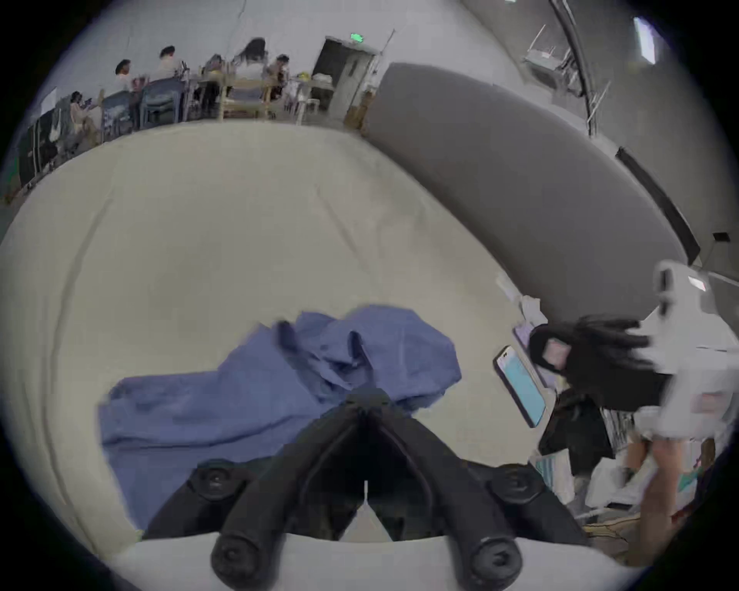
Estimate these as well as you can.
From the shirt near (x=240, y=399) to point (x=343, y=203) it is 17.1 inches.
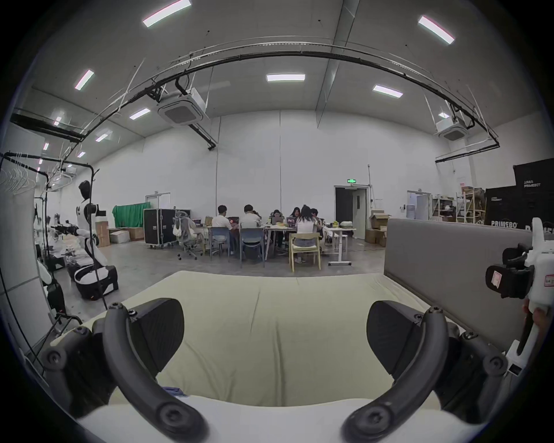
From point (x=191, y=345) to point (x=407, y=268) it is 55.9 inches.
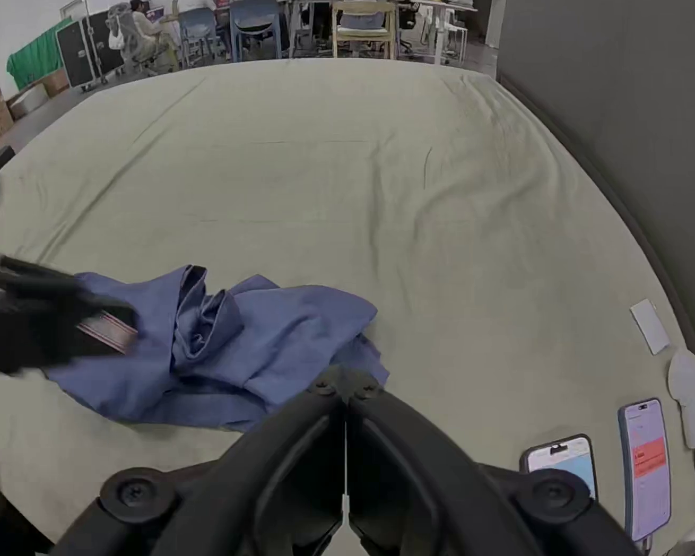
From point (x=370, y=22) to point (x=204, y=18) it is 72.7 inches.
